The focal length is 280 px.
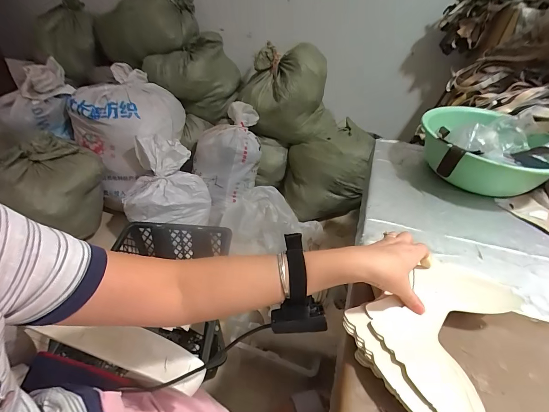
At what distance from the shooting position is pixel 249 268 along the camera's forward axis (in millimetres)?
343

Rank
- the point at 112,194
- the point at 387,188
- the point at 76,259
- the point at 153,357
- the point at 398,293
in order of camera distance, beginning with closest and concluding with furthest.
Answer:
the point at 76,259, the point at 398,293, the point at 153,357, the point at 387,188, the point at 112,194

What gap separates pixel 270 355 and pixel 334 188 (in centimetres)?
84.5

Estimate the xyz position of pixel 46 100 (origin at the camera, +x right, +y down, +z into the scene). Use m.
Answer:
(-1.113, -0.516, 1.390)

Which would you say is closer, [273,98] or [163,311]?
[163,311]

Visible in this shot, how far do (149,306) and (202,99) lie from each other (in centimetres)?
149.7

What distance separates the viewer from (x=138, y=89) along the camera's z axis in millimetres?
1418

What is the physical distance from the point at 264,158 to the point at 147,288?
1.342m

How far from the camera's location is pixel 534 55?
894 millimetres

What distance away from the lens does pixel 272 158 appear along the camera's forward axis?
1.589m

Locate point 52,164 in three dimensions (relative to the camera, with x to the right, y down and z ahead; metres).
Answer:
(-0.945, -0.178, 1.212)

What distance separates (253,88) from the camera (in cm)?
149.3

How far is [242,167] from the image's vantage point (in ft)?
4.580

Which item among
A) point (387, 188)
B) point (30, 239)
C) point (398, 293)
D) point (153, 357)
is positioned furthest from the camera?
point (387, 188)

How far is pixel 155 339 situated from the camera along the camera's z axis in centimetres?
41.9

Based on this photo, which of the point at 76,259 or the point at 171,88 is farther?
the point at 171,88

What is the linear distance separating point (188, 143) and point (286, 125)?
56.0 centimetres

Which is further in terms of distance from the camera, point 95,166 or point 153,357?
point 95,166

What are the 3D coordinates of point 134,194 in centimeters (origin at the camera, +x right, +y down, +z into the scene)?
(-62.5, -5.1, 127.0)

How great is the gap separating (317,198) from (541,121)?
0.899 metres

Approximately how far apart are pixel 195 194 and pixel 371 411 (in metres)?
1.157

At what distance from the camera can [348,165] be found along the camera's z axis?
1385 mm

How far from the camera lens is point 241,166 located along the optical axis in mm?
1392
